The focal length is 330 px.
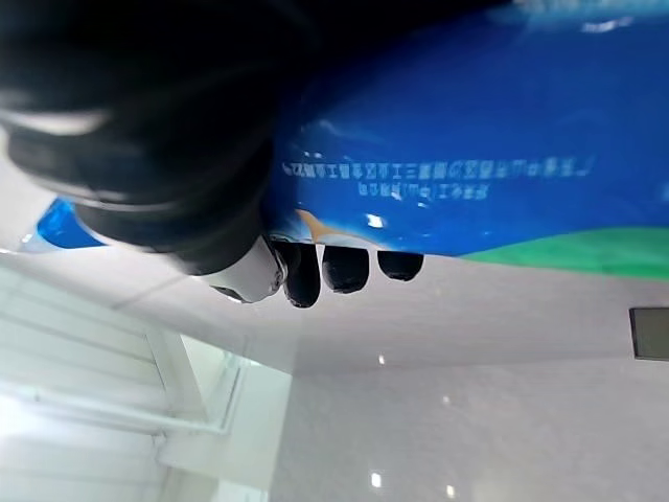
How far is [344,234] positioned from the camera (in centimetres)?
8.8

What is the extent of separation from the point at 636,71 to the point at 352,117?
4.5cm

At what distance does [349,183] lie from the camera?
76mm

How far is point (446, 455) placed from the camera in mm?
1277

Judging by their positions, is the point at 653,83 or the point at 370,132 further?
the point at 370,132

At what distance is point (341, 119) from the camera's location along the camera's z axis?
0.070m

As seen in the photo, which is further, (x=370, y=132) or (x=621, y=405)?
(x=621, y=405)

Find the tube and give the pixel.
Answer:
(492, 157)

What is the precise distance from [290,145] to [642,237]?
2.86 inches

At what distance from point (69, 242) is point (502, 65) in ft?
0.448

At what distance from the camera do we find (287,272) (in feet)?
0.442

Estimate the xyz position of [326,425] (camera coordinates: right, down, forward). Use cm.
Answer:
(4.6, 78.7, 164.4)

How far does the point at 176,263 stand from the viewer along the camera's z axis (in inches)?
3.54

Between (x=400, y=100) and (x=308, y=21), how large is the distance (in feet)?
0.080

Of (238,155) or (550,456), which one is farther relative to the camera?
(550,456)

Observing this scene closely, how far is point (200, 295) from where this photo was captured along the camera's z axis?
110.2cm

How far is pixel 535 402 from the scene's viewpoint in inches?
46.35

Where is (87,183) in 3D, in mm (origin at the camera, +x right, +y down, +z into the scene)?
(-42, -15, 60)
